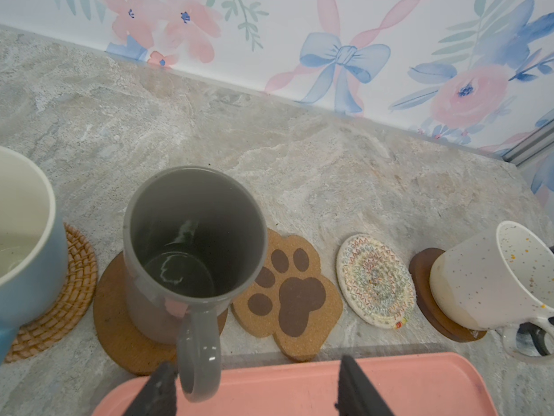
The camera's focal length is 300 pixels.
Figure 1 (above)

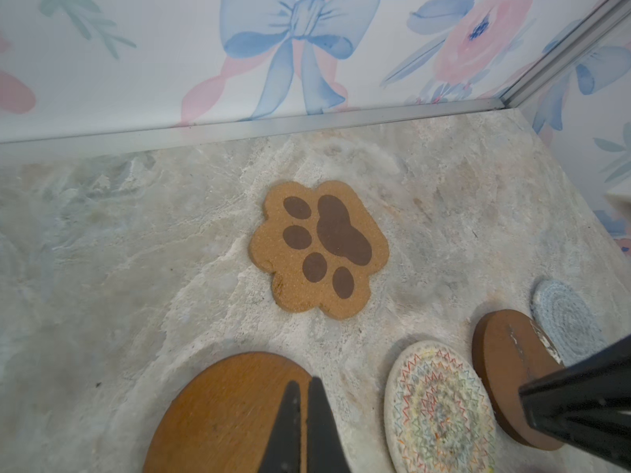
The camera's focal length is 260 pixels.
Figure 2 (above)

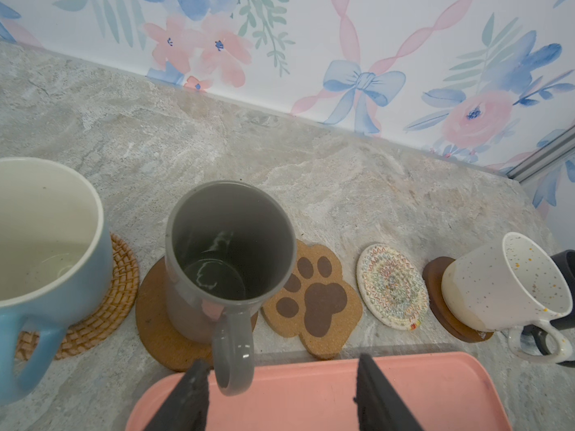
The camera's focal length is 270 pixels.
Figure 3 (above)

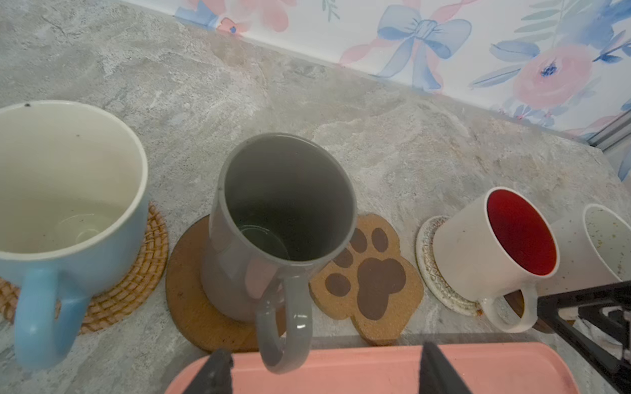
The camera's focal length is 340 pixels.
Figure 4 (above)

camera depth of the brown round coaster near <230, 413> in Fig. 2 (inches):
6
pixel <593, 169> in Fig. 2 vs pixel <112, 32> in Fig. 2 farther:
pixel <593, 169> in Fig. 2
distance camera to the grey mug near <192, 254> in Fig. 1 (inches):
10
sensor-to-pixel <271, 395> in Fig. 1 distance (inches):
10
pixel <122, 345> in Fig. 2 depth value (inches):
6
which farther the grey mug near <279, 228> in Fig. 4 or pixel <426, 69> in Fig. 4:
pixel <426, 69> in Fig. 4
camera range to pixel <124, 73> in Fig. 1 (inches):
14
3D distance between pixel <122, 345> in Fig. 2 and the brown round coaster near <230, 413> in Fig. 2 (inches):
3
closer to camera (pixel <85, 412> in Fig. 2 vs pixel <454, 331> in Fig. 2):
pixel <85, 412> in Fig. 2
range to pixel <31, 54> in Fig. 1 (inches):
13
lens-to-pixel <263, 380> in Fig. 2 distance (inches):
6
